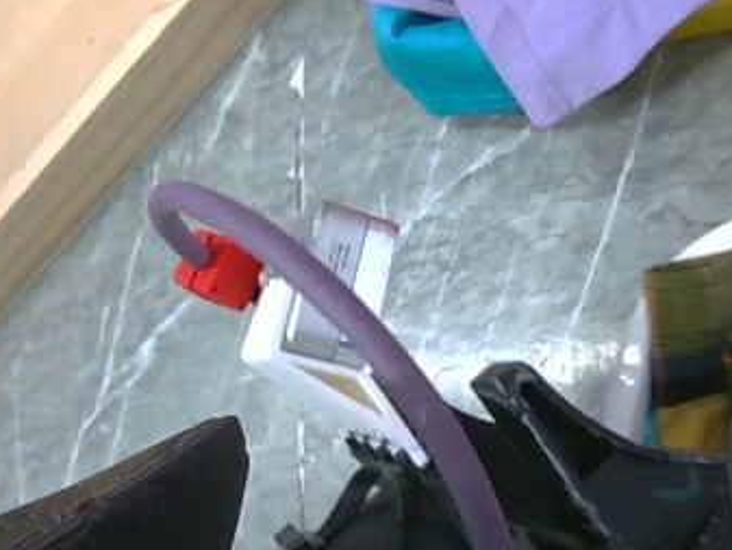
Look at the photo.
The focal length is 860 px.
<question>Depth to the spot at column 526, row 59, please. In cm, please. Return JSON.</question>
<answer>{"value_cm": 38.0}</answer>
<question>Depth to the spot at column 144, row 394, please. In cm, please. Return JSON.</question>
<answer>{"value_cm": 54.4}</answer>
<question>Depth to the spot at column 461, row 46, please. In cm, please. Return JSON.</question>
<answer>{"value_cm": 39.6}</answer>
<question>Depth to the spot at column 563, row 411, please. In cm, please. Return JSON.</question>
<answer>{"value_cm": 21.1}</answer>
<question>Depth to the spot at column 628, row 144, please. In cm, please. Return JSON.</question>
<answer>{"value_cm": 41.6}</answer>
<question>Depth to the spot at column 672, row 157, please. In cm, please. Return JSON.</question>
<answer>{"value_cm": 40.3}</answer>
